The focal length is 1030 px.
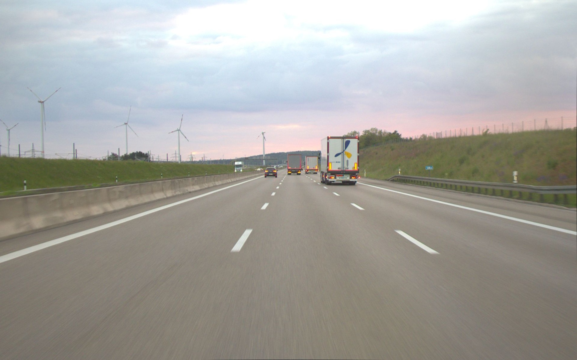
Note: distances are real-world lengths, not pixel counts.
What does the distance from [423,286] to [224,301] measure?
2.80 metres

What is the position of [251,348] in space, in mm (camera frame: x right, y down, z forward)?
(-287, 1414, 8522)

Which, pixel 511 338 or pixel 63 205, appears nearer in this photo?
pixel 511 338

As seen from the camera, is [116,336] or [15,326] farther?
[15,326]

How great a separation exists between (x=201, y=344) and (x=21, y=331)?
6.12 ft

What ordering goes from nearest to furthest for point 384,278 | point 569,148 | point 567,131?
1. point 384,278
2. point 569,148
3. point 567,131

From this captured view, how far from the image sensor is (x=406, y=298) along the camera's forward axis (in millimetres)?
11787

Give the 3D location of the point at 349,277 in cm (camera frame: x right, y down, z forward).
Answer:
(86, 136, 1404)

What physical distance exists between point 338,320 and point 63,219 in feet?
53.0

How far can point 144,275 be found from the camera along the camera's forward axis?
561 inches

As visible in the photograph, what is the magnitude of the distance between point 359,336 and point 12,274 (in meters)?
6.83

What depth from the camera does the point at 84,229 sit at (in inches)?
943

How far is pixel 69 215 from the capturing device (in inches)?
1026

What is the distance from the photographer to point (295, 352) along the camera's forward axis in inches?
329

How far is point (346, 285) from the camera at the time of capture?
13110mm

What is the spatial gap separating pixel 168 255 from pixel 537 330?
8957 millimetres

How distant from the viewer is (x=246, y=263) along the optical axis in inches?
626

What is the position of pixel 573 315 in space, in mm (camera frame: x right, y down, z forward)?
(2914, 1405, 10459)

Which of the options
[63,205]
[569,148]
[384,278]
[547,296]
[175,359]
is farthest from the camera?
[569,148]

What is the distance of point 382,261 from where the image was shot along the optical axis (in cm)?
1648

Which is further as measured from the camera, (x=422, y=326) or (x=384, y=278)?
(x=384, y=278)

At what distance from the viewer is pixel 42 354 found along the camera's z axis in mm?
8312

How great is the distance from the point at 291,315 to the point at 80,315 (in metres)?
2.15
